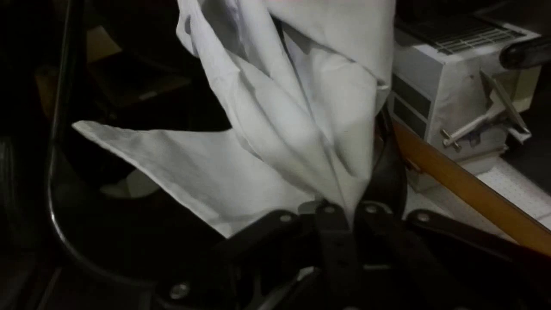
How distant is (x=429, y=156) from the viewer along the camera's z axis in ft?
3.583

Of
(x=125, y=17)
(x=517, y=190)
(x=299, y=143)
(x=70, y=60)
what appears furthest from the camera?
(x=517, y=190)

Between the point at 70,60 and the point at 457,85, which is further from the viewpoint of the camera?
the point at 457,85

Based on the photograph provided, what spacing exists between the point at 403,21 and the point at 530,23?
54.8 centimetres

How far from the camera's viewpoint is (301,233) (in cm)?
12.1

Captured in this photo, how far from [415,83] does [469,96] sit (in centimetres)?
19.5

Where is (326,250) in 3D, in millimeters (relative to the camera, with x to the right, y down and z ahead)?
(15, 28, 95)

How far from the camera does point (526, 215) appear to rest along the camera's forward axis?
0.880m

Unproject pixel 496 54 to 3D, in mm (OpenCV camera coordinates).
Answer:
(733, -341, 1060)

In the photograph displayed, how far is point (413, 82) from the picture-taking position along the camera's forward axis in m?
1.155

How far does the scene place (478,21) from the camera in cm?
121.5

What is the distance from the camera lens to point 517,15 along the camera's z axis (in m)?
1.202

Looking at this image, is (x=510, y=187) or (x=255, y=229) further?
(x=510, y=187)

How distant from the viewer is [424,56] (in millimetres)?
1073

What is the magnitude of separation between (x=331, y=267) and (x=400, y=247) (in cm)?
2.5

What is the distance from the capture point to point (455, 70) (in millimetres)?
1041

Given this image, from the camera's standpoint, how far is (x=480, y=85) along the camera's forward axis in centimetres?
111.7

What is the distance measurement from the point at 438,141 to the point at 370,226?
49.68 inches

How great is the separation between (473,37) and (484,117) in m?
0.298

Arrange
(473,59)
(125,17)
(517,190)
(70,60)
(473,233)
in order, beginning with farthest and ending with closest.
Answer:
1. (517,190)
2. (473,59)
3. (125,17)
4. (70,60)
5. (473,233)

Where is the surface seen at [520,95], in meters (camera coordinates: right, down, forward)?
(0.908, -0.227, 1.180)

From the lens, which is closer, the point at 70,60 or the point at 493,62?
the point at 70,60

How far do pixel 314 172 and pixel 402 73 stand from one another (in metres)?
1.178
